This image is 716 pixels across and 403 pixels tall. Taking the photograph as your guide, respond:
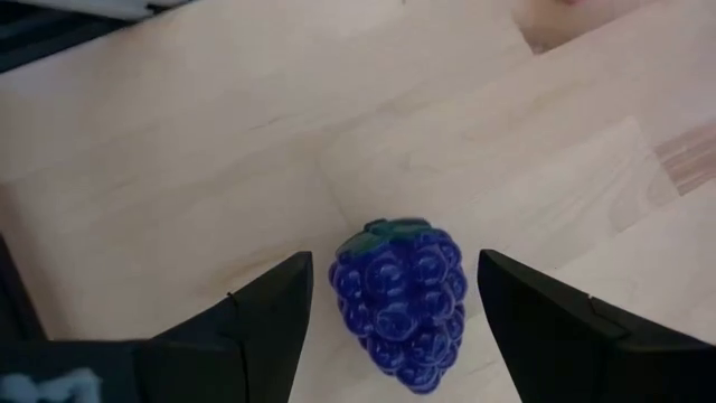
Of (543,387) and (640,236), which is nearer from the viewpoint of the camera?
(543,387)

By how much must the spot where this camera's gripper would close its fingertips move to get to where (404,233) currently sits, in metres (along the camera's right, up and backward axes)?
(0.004, 0.009, -0.010)

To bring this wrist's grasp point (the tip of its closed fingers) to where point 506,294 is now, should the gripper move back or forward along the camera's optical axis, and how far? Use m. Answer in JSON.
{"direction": "back", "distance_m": 0.022}

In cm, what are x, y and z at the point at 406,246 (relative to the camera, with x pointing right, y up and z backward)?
(1.5, -1.4, -11.6)

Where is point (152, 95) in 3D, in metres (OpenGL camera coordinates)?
(-0.091, 0.047, -0.158)

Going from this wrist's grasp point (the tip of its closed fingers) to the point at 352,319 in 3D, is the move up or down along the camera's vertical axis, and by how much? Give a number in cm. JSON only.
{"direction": "down", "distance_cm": 2.0}

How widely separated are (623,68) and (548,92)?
1.71 inches

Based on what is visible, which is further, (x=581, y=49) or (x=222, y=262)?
(x=581, y=49)

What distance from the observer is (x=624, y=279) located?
0.543ft

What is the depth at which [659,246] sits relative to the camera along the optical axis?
0.169 meters

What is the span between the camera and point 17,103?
0.153 meters

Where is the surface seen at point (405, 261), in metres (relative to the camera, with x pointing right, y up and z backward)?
(0.015, -0.018, -0.114)

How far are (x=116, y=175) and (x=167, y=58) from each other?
2.20 inches

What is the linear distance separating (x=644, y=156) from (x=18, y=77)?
0.944ft

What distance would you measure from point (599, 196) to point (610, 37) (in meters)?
0.083

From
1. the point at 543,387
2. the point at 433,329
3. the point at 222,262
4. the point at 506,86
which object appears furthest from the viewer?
the point at 506,86

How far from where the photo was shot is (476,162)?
16.6 centimetres

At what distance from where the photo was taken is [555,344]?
69mm

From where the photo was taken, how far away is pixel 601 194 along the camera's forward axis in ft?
0.556

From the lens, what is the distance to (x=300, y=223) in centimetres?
15.5

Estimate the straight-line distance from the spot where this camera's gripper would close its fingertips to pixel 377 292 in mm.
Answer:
10

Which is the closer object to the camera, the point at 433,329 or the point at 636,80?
the point at 433,329

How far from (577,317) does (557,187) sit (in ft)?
0.394

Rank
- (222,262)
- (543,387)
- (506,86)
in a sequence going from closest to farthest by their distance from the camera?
(543,387) → (222,262) → (506,86)

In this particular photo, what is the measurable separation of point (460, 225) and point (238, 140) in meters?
0.105

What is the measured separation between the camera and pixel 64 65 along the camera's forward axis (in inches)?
6.14

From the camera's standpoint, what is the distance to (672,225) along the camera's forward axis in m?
0.171
